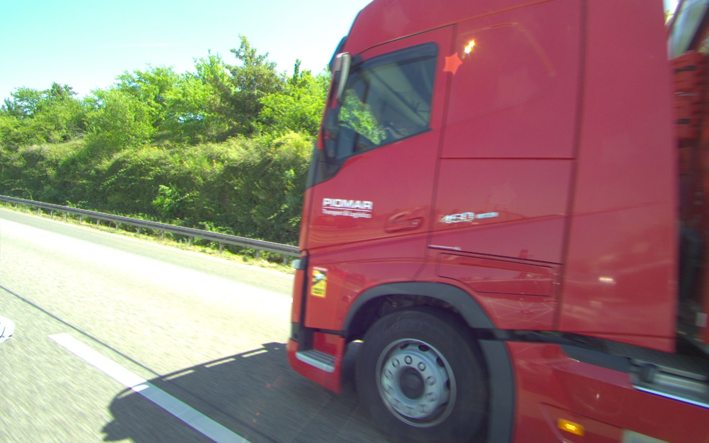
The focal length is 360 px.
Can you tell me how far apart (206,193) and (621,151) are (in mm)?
19458

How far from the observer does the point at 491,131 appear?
2.77 metres

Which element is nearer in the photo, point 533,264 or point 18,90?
point 533,264

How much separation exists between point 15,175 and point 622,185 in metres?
45.9

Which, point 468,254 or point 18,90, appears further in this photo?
point 18,90

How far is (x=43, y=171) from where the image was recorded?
29858mm

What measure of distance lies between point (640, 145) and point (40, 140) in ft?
139

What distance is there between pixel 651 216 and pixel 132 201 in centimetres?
2596

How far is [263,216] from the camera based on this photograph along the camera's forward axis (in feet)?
55.2

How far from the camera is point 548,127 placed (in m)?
2.20

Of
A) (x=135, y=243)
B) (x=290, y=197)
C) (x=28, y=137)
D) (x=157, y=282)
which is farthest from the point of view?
(x=28, y=137)

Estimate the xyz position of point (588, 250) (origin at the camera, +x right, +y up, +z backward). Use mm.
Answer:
(1317, -102, -2063)

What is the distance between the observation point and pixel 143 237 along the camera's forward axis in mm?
17137

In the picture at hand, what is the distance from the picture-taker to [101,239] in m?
14.0

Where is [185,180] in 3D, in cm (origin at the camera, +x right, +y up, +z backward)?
(-956, 276, -2037)

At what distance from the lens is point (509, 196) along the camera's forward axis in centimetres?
229

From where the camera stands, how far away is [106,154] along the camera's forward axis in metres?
26.7

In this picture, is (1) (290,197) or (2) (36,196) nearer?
(1) (290,197)

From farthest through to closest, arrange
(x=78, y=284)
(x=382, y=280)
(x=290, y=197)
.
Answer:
(x=290, y=197), (x=78, y=284), (x=382, y=280)

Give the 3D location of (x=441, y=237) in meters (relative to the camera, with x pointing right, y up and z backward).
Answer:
(0.59, -0.04, -2.50)

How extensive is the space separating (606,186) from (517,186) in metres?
0.46

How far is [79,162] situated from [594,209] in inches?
1276

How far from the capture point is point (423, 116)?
2.34m
